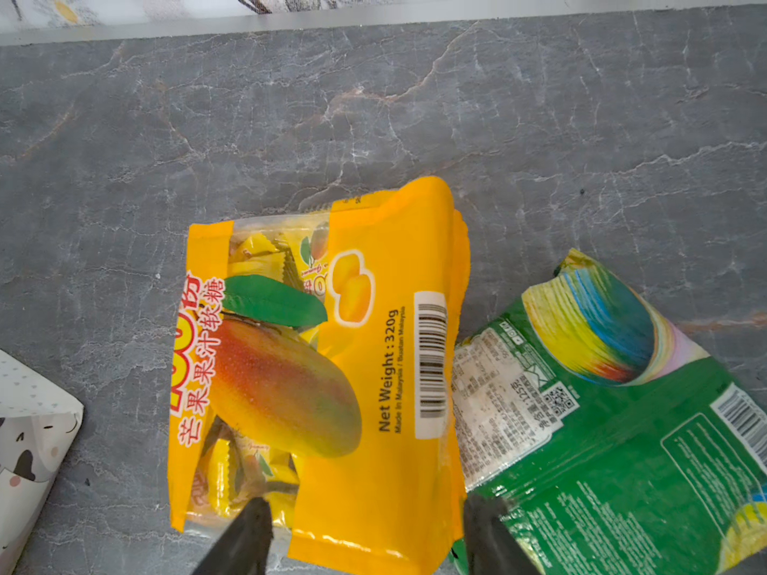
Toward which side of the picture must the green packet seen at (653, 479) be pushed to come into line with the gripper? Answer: left
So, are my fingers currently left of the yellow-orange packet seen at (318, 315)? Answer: nope
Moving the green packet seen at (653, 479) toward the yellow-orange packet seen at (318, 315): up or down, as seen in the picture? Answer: up
